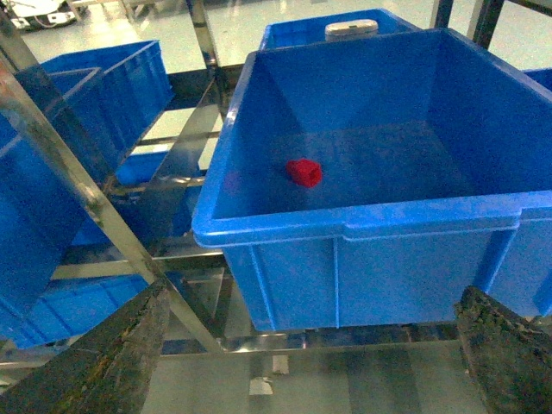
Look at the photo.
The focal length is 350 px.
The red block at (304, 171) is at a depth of 0.559 m.
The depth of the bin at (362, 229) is 0.241 m.
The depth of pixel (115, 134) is 0.718 m.
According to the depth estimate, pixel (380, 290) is 0.307 m from the camera.
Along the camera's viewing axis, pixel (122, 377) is 0.075 m out.
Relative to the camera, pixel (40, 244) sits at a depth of 0.469 m.
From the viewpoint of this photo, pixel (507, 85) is 0.411 m away.
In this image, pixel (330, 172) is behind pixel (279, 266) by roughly 0.315 m.
